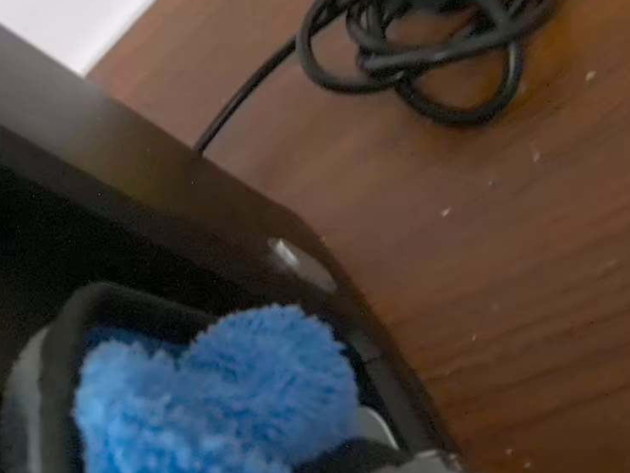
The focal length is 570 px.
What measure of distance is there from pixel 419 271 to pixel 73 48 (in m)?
0.400

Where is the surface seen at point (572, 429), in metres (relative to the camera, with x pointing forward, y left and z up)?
(0.190, -0.073, -0.053)

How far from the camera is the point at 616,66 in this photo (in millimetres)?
220

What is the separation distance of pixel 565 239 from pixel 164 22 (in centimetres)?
33.5

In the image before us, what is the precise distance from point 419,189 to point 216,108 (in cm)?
15.4

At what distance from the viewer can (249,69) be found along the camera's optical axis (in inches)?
13.41

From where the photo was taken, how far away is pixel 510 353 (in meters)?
0.206

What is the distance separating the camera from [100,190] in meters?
0.129

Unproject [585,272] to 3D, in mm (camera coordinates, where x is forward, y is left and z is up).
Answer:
(203, -81, -10)

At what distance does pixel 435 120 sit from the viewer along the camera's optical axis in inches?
9.74

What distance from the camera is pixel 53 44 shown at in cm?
47.5

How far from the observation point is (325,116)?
0.957ft

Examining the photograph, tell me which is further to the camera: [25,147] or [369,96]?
[369,96]

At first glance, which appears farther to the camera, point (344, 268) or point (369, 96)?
point (369, 96)

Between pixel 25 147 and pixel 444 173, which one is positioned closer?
pixel 25 147

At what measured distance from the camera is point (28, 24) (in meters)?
0.453

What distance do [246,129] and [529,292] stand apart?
0.568 ft
